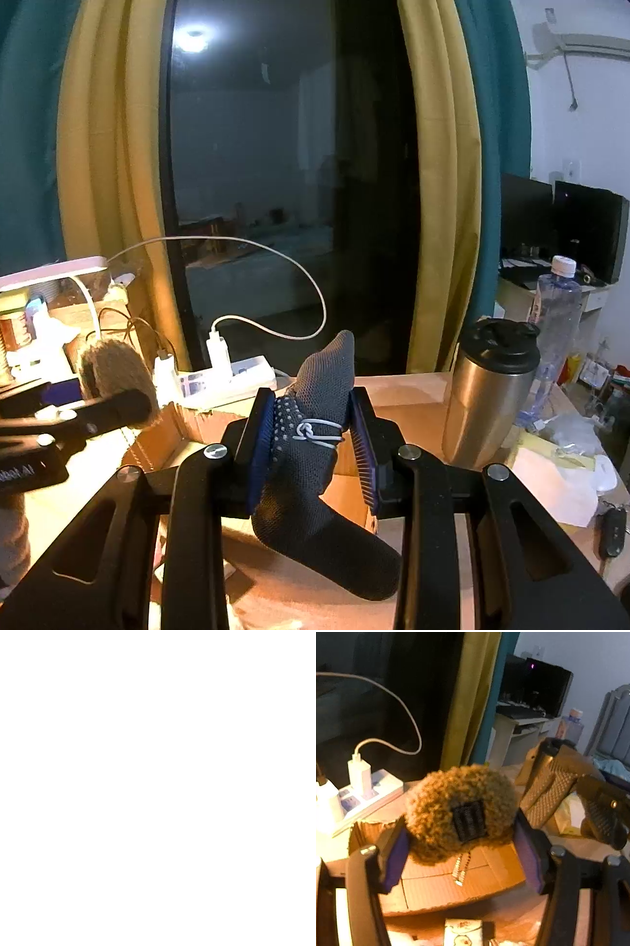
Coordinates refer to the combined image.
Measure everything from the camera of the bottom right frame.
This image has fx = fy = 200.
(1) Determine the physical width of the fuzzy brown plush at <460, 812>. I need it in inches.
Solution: 2.3 in
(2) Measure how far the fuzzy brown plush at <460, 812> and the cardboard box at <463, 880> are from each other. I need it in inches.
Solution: 8.7 in
